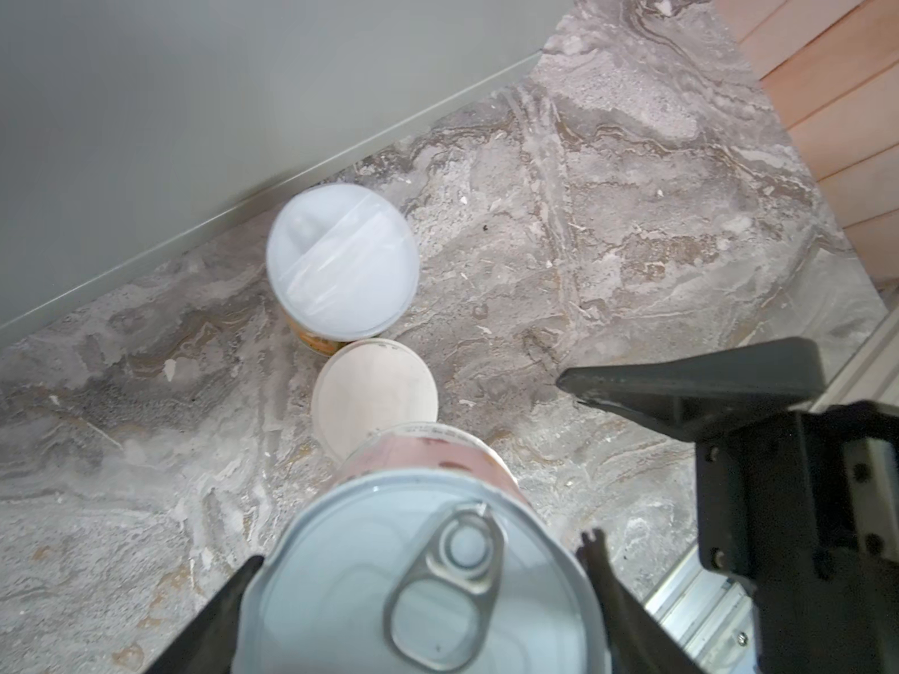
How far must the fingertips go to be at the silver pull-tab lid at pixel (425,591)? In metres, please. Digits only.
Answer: 0.019
